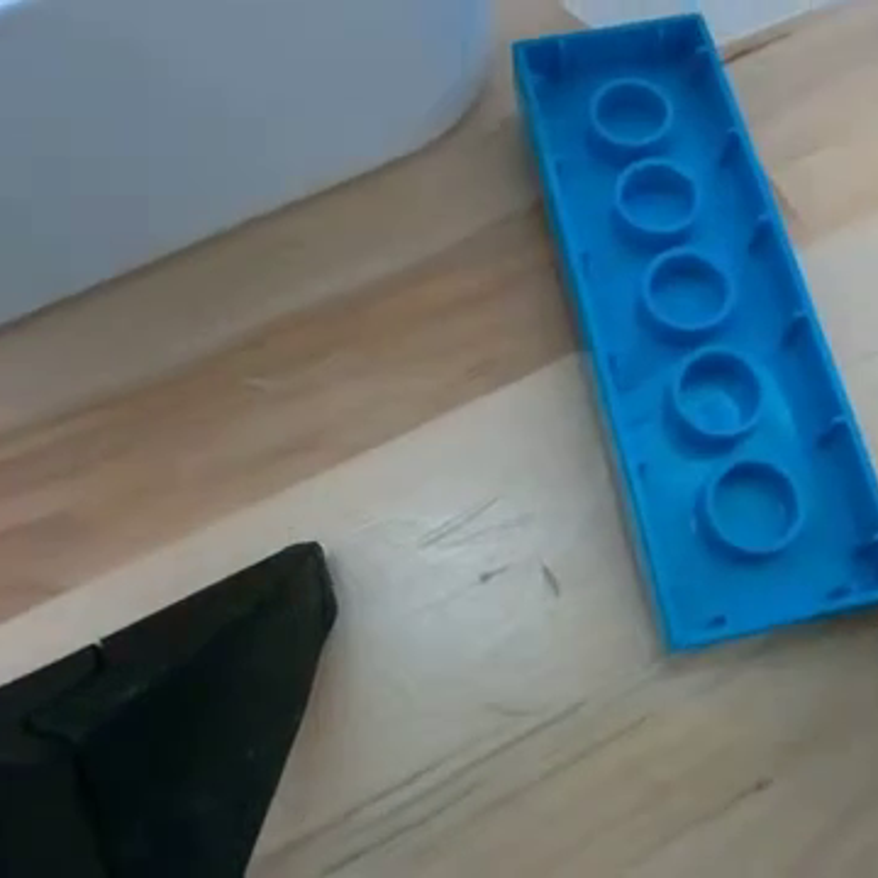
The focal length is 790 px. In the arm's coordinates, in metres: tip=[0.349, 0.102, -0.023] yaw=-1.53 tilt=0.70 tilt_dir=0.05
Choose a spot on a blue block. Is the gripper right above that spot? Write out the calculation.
Blue block: pixel (701, 464)
Where the gripper would land: (617, 583)
Gap right in the image ≈ 0.010 m
Gap up in the image ≈ 0.013 m
Image right, in the arm's axes = (cos(yaw), sin(yaw)) = (cos(-1.53), sin(-1.53)) = (0.041, -0.999)
Image up, in the arm's axes = (-sin(yaw), cos(yaw)) = (0.999, 0.041)
Move = gap right · image right + gap up · image up = 0.010 · (0.041, -0.999) + 0.013 · (0.999, 0.041) = (0.013, -0.009) m
Goal = tip + move = (0.349, 0.102) + (0.013, -0.009) = (0.362, 0.093) m
Length of the move = √(0.013² + (-0.009)²) = 0.016 m
Lined up (within 0.02 m)? 0.016 < 0.02, so yes
